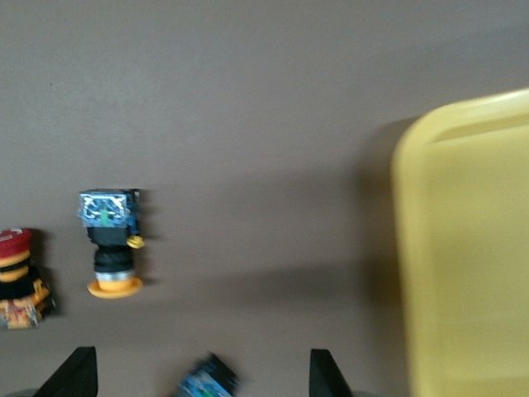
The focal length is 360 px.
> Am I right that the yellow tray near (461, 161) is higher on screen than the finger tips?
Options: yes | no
yes
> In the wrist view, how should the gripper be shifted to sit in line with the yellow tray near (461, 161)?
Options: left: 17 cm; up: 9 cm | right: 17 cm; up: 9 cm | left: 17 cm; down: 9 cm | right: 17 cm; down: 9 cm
right: 17 cm; up: 9 cm
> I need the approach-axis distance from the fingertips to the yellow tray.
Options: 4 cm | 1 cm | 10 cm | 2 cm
10 cm
